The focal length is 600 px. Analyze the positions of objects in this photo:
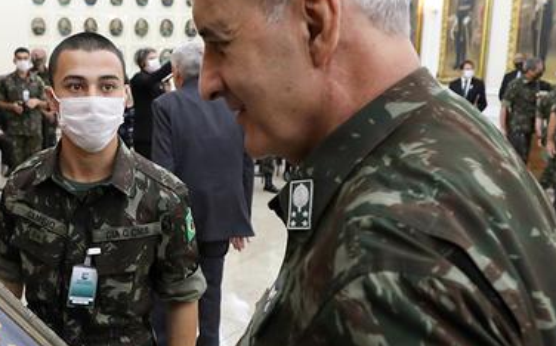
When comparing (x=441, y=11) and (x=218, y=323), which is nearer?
(x=218, y=323)

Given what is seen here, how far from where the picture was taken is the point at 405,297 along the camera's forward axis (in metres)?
0.53

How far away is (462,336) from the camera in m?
0.53

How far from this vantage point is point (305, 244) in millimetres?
664

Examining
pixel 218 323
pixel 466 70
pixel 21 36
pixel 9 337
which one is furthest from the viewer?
pixel 21 36

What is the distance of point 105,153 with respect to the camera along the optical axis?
4.87 ft

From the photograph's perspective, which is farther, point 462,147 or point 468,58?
point 468,58

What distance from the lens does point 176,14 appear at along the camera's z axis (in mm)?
13241

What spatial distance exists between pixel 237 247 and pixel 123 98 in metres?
1.58

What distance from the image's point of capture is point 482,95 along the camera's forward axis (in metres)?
8.69

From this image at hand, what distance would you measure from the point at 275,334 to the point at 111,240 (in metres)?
0.86

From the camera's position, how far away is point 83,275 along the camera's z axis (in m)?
1.36

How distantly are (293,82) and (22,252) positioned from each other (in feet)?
3.32

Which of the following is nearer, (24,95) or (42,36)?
(24,95)

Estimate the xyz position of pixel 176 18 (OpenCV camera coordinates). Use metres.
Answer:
(-2.25, -3.43, 13.24)

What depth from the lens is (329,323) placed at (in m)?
0.55

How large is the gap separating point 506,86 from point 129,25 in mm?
8069

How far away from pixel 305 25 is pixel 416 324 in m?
0.33

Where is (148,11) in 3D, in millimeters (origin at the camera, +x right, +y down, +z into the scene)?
(-2837, -3548, 13012)

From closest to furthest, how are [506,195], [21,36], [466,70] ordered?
[506,195]
[466,70]
[21,36]

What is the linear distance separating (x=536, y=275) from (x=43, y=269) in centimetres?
114

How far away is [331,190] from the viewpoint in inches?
26.1

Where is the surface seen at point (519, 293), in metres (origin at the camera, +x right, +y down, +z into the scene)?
(0.22, 0.11, 0.58)
